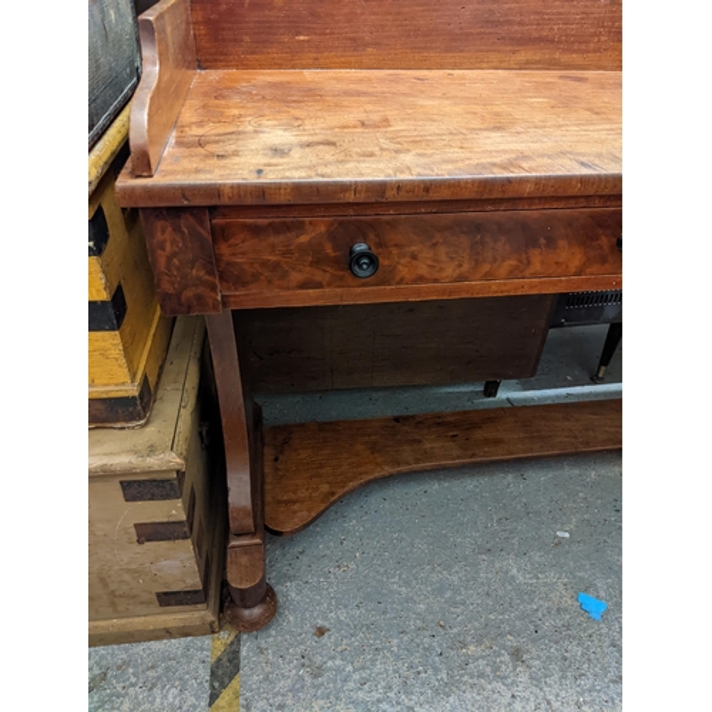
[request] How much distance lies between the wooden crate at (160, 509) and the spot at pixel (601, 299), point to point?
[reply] 1.10 metres
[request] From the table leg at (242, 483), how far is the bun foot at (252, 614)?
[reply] 0.22 metres
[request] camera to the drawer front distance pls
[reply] 1.10 metres
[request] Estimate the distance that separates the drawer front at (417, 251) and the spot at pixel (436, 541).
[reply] 0.70 metres
